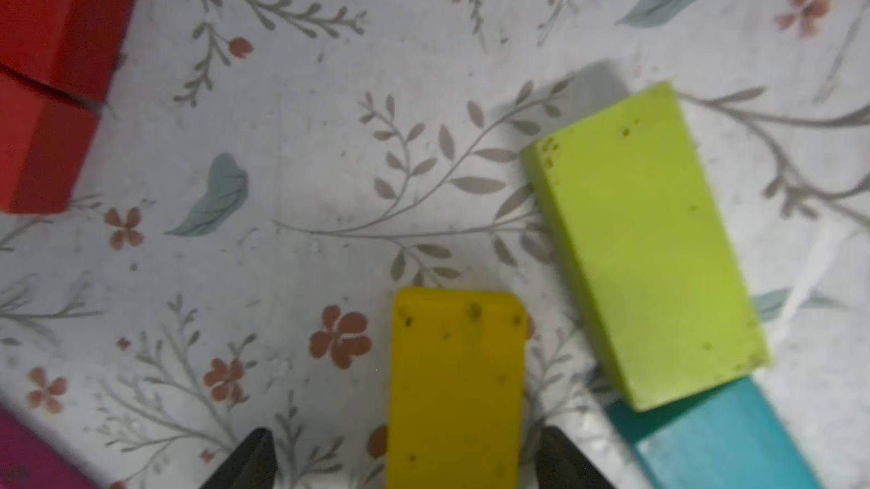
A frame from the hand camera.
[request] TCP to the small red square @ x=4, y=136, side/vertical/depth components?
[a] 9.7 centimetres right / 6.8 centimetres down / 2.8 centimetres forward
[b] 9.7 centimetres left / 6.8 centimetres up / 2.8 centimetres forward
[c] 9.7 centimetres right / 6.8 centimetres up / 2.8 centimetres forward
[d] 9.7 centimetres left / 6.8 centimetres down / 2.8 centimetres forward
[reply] b
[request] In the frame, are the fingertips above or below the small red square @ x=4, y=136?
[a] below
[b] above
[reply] a
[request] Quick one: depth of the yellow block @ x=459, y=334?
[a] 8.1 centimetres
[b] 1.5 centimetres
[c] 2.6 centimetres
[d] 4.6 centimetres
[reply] a
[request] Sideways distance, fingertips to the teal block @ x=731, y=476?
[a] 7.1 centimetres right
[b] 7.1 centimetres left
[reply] a
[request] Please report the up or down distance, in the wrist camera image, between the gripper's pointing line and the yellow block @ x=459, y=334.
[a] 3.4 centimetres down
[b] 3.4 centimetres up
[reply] b
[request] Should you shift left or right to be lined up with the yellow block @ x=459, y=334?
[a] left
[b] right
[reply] b
